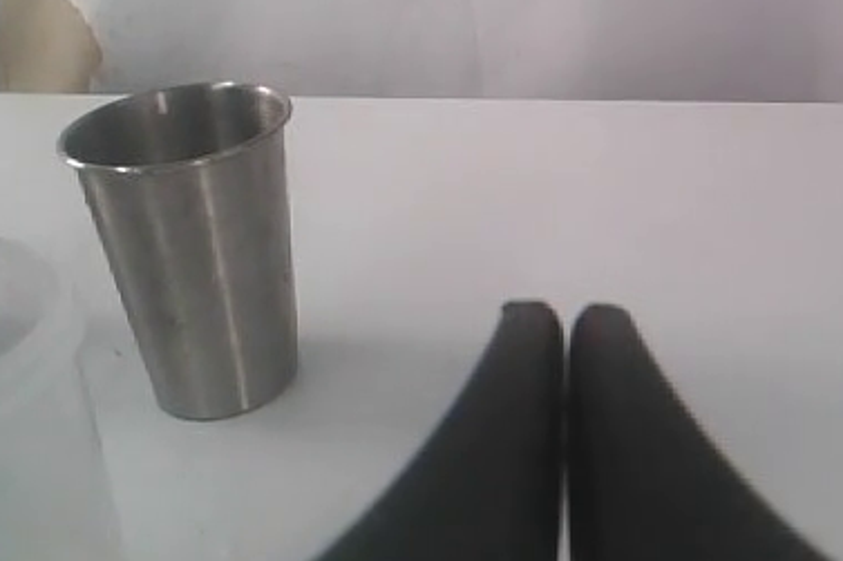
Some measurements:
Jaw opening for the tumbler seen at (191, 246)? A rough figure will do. 7 centimetres.
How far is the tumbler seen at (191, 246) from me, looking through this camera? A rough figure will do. 38 centimetres.
